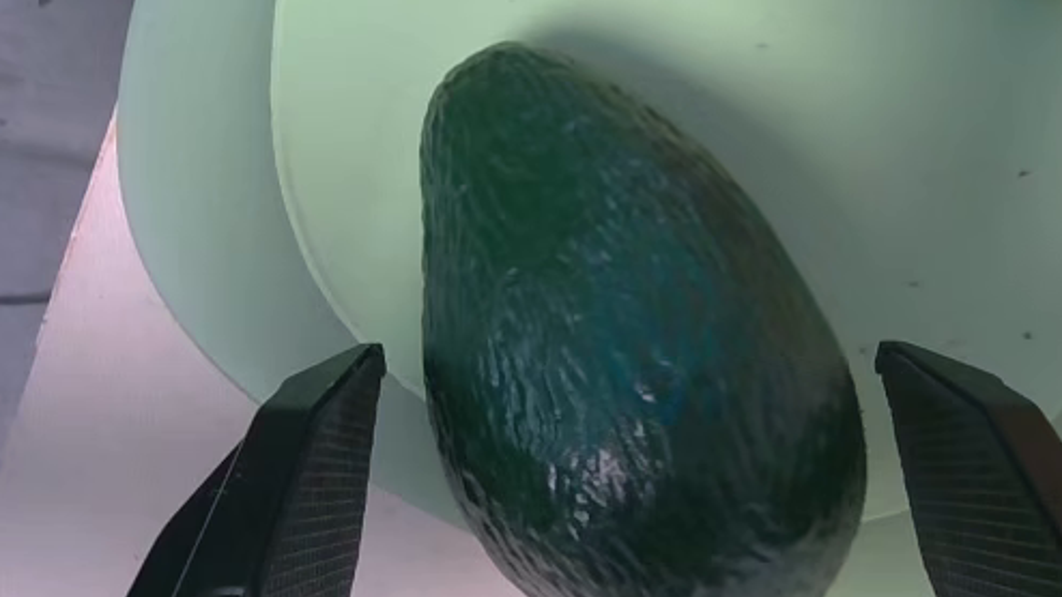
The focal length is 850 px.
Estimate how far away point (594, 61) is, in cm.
15.0
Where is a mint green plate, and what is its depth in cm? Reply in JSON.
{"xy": [987, 140], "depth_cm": 14.5}
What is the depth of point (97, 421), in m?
0.160
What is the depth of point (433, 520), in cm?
15.6
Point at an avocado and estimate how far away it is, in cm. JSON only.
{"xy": [643, 396], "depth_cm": 9.0}
